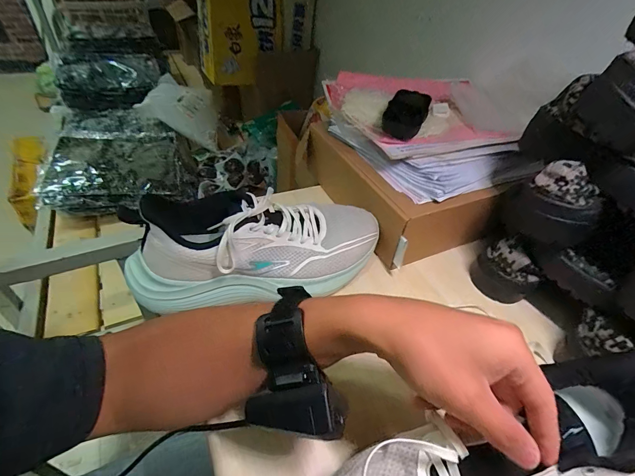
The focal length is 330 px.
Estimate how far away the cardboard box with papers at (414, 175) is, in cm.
51.1
